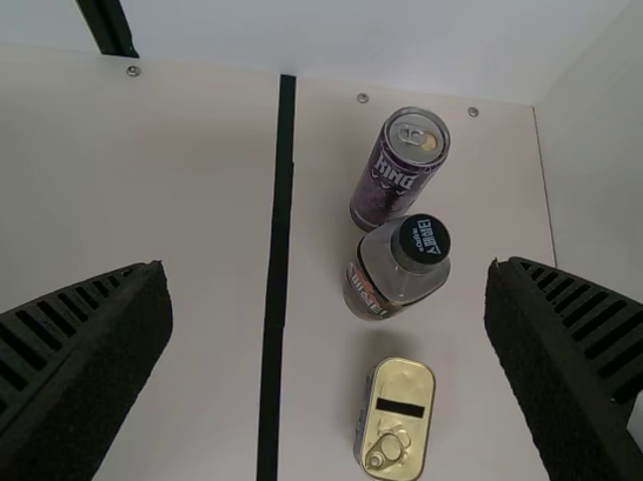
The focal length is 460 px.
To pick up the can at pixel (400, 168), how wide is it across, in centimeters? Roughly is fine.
5
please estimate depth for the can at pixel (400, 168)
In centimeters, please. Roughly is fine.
37
